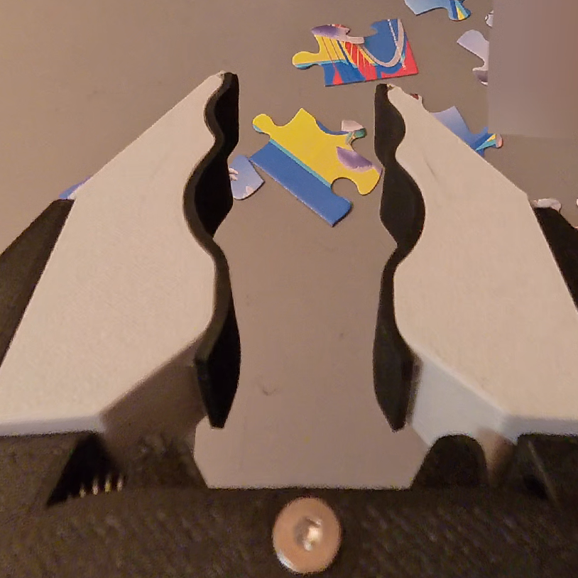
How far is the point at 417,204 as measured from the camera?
0.10 metres

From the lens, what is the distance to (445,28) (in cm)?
32.3

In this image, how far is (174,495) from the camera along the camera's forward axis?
0.06 m

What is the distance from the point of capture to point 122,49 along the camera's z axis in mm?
319

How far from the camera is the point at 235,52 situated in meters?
0.32

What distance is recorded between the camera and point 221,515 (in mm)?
59

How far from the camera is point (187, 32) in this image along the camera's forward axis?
0.32 m

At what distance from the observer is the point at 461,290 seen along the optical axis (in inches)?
3.16
